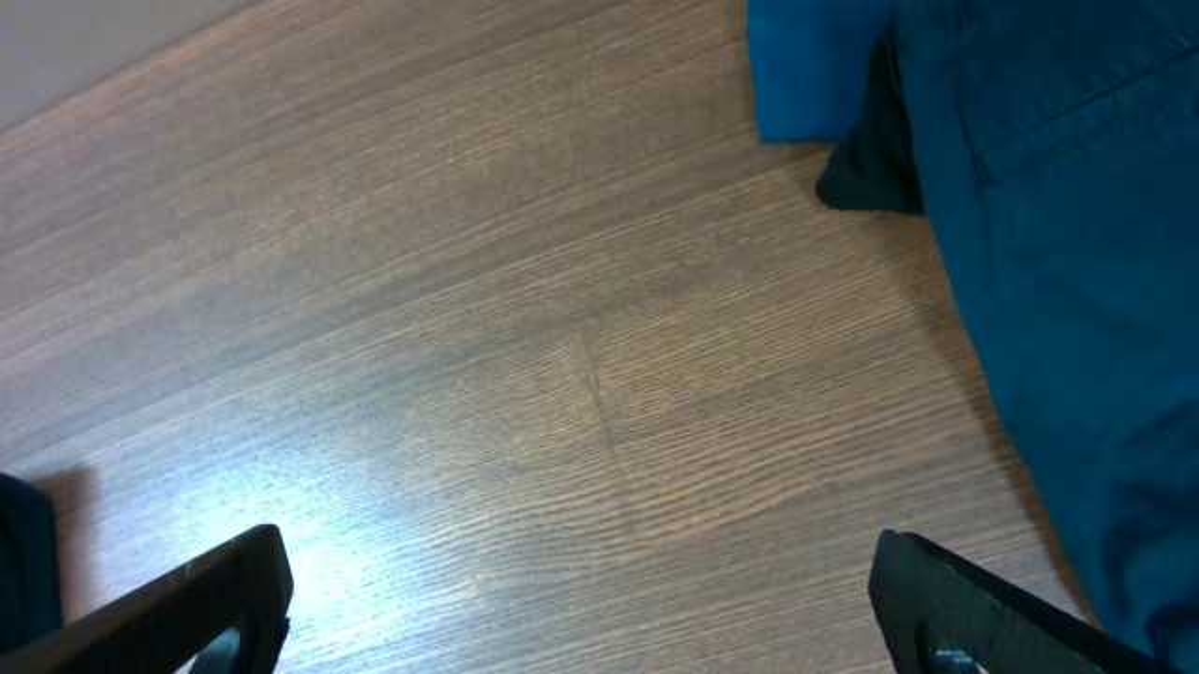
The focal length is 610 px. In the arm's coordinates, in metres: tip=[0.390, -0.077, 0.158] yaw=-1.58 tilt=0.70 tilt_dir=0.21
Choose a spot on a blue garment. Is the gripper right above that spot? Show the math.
Blue garment: at (814, 36)
Spot straight below the gripper: (667, 518)
Gap right in the picture ≈ 0.074 m
Gap up in the picture ≈ 0.216 m
Picture right, in the arm's axes = (cos(yaw), sin(yaw)) = (cos(-1.58), sin(-1.58)) = (-0.009, -1.000)
Picture up, in the arm's axes = (-sin(yaw), cos(yaw)) = (1.000, -0.009)
Move = gap right * picture right + gap up * picture up = 0.074 * (-0.009, -1.000) + 0.216 * (1.000, -0.009) = (0.215, -0.076) m
Goal = tip + move = (0.390, -0.077) + (0.215, -0.076) = (0.605, -0.153) m
Distance to move = sqrt(0.215^2 + (-0.076)^2) = 0.228 m
Lined up (within 0.02 m)? 0.228 >= 0.02, so no
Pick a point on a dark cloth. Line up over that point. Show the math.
Dark cloth: at (30, 605)
Spot straight below the gripper: (667, 518)
Gap right in the picture ≈ -0.316 m
Gap up in the picture ≈ -0.047 m
Picture right, in the arm's axes = (cos(yaw), sin(yaw)) = (cos(-1.58), sin(-1.58)) = (-0.009, -1.000)
Picture up, in the arm's axes = (-sin(yaw), cos(yaw)) = (1.000, -0.009)
Move = gap right * picture right + gap up * picture up = -0.316 * (-0.009, -1.000) + (-0.047) * (1.000, -0.009) = (-0.044, 0.316) m
Goal = tip + move = (0.390, -0.077) + (-0.044, 0.316) = (0.346, 0.239) m
Distance to move = sqrt((-0.044)^2 + 0.316^2) = 0.319 m
Lined up before the move (within 0.02 m)? 0.319 >= 0.02, so no
